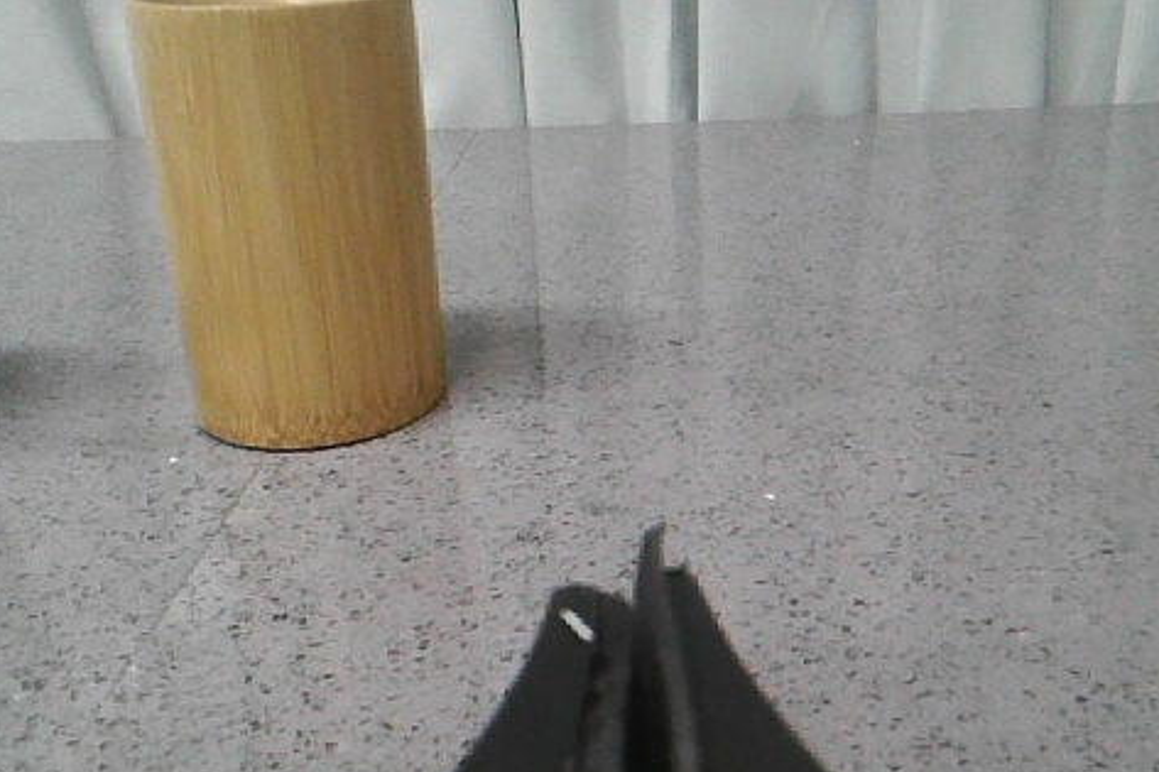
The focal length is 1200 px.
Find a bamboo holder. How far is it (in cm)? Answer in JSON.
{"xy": [283, 87], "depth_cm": 32.3}
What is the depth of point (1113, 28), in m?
0.726
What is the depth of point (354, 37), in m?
0.328
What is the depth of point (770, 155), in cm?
67.3
